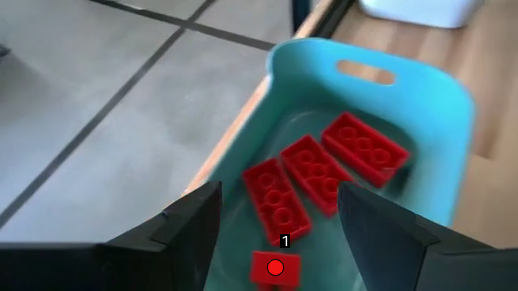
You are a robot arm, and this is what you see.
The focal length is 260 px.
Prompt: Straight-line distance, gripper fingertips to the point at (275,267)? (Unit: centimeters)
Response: approx. 8.4 cm

